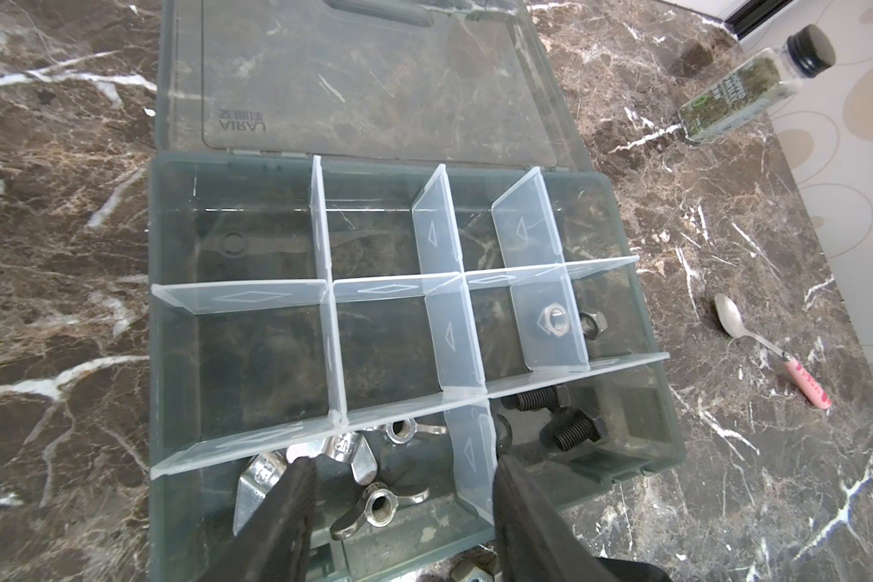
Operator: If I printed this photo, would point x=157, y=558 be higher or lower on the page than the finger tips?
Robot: lower
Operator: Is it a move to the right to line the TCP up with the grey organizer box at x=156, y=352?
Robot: no
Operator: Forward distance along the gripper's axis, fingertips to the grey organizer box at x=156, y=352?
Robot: 0.05 meters
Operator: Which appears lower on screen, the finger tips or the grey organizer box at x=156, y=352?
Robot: the finger tips
